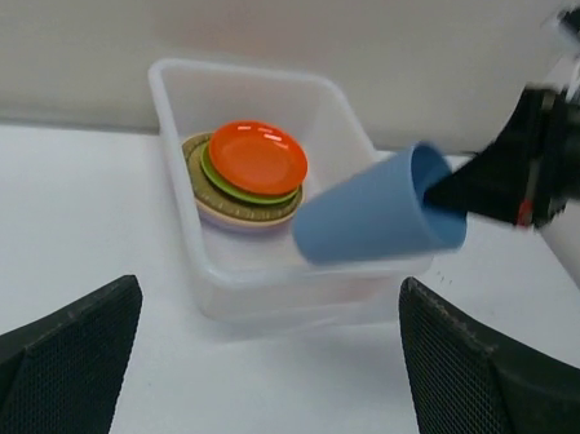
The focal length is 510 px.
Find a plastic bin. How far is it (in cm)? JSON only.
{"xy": [248, 278], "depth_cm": 51.5}
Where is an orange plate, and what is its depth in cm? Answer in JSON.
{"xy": [253, 153], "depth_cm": 76.6}
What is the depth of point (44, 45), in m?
0.666
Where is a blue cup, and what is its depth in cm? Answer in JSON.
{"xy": [373, 216], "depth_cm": 38.6}
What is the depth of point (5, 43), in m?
0.648
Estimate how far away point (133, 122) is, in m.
0.802
